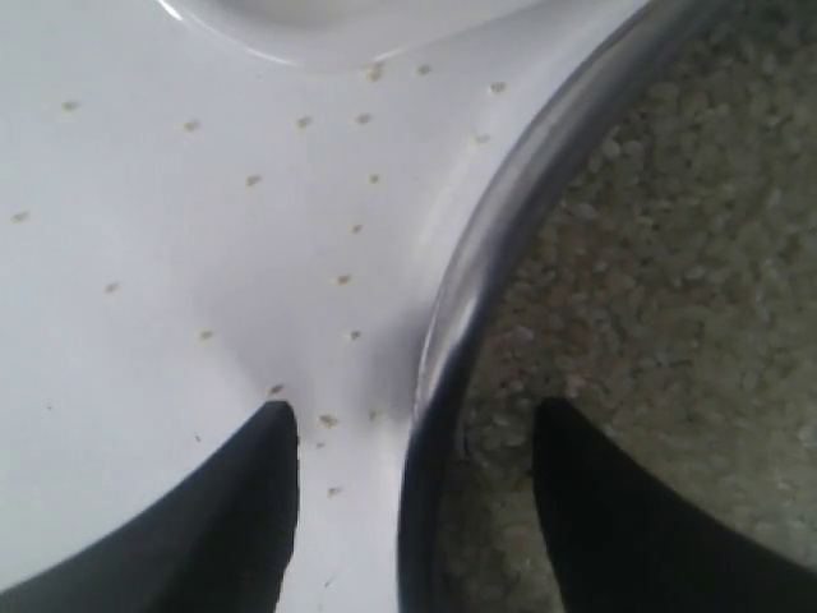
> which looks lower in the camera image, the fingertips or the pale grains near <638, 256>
The fingertips
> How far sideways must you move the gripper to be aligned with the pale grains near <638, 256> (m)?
Right 0.04 meters
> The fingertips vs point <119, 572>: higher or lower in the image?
Higher
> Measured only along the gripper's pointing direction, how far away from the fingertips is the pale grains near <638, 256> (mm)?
10 millimeters
